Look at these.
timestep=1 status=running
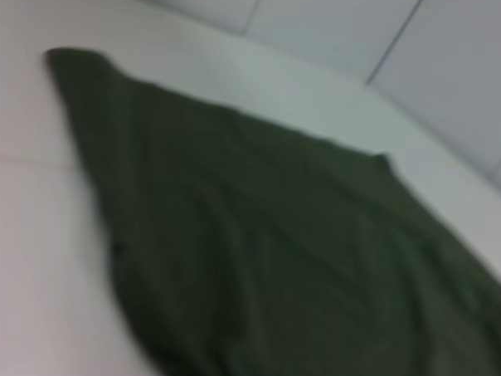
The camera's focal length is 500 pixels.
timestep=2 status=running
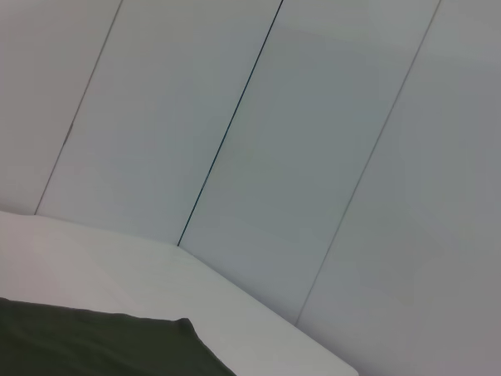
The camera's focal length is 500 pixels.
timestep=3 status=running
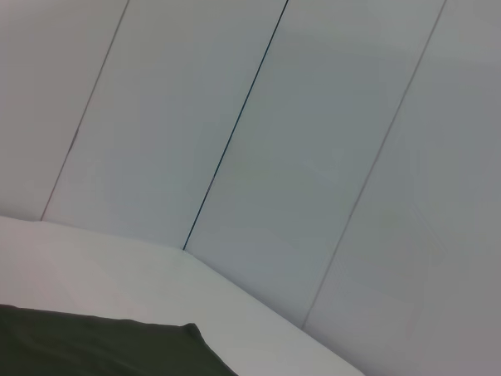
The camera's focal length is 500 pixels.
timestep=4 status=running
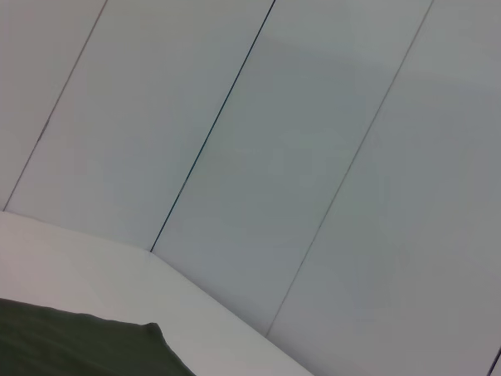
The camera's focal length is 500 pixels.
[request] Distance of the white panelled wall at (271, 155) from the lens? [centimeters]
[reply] 117.7
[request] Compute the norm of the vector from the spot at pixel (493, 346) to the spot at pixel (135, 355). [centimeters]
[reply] 57.6
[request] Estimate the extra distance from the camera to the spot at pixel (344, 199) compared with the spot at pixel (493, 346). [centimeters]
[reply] 22.2
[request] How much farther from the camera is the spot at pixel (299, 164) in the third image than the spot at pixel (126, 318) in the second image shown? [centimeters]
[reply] 48.0
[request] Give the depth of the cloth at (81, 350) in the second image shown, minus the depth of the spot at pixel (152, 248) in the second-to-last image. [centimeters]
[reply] -61.6
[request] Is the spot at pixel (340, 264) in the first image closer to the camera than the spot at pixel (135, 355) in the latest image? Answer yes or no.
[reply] Yes.
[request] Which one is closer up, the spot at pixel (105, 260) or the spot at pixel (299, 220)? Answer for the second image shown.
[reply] spot at pixel (105, 260)
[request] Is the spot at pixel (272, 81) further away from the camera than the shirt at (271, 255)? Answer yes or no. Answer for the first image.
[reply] Yes.
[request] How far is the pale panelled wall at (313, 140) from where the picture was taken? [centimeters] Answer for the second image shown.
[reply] 115.4
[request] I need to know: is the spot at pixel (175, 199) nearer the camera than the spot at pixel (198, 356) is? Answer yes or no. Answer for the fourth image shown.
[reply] No.
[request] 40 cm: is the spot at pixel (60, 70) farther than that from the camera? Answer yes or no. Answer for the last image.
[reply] Yes.
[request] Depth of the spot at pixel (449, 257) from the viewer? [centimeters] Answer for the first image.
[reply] 58.4
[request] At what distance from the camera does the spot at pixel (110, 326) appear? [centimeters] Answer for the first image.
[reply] 28.4
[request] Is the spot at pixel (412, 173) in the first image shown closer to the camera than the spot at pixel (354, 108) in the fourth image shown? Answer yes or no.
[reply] Yes.
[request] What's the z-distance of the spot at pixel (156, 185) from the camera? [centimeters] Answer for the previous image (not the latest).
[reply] 118.7
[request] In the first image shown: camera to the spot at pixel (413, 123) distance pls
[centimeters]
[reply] 118.4
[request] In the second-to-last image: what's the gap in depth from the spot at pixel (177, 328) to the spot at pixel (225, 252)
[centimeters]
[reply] 49.6
